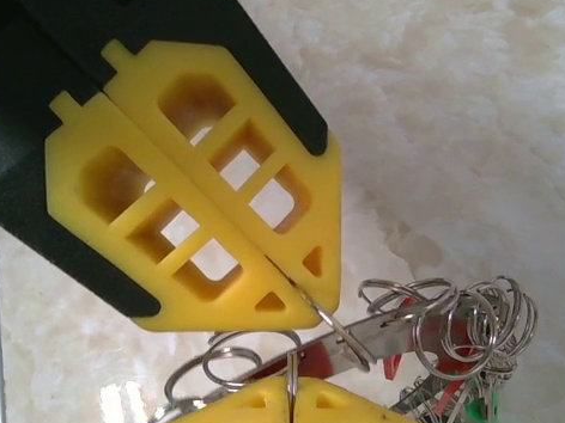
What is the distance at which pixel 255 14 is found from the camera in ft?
1.635

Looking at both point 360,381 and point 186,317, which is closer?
point 186,317

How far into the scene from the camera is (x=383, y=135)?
365 millimetres

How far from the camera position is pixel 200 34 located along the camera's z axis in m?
0.075

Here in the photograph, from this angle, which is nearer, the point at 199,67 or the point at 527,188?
the point at 199,67

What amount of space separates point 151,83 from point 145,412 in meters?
0.250

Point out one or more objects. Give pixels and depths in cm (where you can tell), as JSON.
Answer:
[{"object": "keys", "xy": [387, 335], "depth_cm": 11.5}, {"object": "green tag", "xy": [480, 414]}]

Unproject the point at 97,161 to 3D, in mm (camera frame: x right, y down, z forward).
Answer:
(-29, -8, 76)

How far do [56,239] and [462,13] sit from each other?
1.485 ft

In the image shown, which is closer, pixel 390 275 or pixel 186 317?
pixel 186 317

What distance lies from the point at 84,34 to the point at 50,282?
31.7 cm

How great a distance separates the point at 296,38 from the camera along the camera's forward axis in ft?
1.511

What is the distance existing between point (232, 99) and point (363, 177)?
0.273 meters

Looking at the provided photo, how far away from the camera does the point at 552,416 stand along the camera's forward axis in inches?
9.12

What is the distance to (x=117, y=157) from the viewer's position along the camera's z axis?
3.05 inches

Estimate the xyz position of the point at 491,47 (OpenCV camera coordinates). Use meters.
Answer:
(0.178, -0.140, 0.400)

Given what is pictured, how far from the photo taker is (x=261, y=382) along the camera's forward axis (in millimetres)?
86

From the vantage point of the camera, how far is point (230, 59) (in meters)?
0.078
